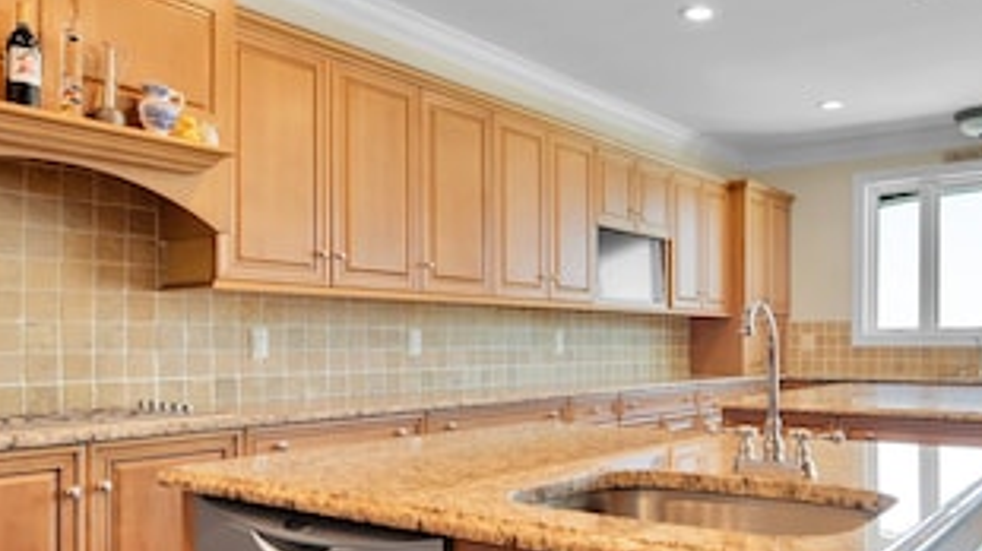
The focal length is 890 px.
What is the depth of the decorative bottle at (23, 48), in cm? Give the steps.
Edges: (23, 3), (22, 106)
Physical span ≈ 25.2 cm
Span in the image = √((23 − 22)² + (106 − 3)²) = 103 px
Depth = focal length × physical span / span in the image = 890 × 25.2 / 103 = 217.7 cm
